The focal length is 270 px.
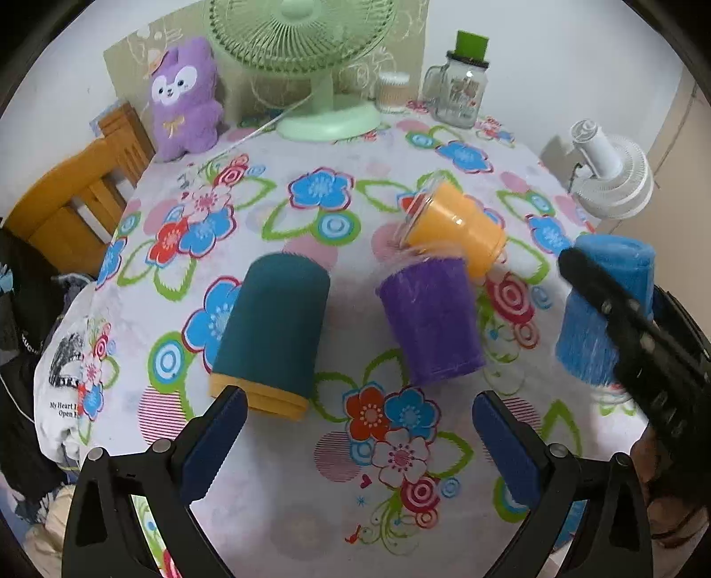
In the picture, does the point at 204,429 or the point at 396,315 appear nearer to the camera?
the point at 204,429

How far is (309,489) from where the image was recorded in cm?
16.1

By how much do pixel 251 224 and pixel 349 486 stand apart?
0.864 ft

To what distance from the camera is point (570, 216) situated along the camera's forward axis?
294 millimetres

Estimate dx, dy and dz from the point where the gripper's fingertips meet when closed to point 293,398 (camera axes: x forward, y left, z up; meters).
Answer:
(0.017, 0.036, -0.016)

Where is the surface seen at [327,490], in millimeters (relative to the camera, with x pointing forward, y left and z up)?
(161, 21, -127)

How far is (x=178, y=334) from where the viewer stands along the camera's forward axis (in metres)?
0.21

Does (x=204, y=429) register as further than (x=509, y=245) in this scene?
No

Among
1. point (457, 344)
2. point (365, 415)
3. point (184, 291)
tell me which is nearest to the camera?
point (457, 344)

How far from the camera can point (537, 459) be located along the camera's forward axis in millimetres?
61

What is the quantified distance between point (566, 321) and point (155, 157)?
0.65 m

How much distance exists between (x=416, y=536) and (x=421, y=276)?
184 mm

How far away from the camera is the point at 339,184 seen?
0.970ft

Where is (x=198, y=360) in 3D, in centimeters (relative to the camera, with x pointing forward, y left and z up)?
(20.2, 13.6, -4.3)

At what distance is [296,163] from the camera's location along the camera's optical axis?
31.8 cm

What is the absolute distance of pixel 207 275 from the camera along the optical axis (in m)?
0.24

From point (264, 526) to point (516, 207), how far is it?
1.387 ft

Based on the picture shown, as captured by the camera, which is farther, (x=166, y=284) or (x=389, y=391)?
(x=166, y=284)

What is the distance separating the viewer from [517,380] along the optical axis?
19.6 centimetres

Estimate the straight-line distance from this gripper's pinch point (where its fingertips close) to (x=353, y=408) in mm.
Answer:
69

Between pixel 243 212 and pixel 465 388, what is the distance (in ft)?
0.94

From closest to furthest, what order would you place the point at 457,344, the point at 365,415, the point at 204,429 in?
the point at 204,429, the point at 457,344, the point at 365,415

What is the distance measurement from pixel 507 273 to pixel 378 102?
1.292 feet

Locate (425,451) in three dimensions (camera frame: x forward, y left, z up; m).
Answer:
(0.174, -0.049, -0.102)

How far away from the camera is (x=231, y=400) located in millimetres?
98

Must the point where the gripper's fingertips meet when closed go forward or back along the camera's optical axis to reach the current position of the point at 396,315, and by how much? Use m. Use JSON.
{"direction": "forward", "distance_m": 0.042}

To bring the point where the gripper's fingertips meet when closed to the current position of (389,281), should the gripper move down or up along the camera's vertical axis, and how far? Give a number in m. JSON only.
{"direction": "up", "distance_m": 0.053}
